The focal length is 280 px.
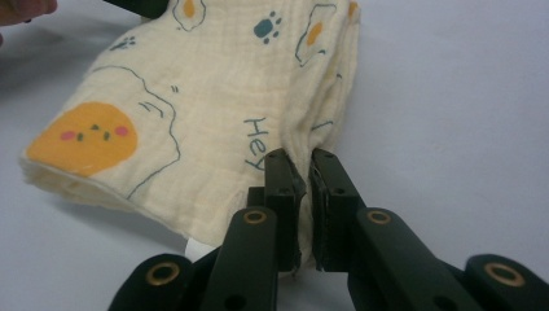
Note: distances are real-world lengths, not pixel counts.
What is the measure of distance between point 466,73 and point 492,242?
0.082m

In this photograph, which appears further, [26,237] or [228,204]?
[26,237]

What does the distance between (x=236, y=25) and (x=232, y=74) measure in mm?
29

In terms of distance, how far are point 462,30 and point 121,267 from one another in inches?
8.16

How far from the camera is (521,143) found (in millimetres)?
117

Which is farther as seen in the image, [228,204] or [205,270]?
[228,204]

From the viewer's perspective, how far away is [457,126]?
125 millimetres

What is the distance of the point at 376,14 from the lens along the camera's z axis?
0.545ft

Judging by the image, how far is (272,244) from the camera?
6.1 cm

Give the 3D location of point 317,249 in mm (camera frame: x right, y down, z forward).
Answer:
(13, 28, 82)

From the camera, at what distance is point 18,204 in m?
0.142

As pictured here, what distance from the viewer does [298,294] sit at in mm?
108

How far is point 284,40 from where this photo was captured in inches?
5.20

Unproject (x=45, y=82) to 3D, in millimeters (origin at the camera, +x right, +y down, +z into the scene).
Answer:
(-150, -48, 184)

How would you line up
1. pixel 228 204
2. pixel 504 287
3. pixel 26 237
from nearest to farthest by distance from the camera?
pixel 504 287
pixel 228 204
pixel 26 237

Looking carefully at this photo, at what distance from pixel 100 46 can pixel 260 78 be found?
134 mm

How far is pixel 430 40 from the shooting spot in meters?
0.150

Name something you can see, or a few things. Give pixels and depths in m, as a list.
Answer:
- cloth [194,117]: 0.135 m
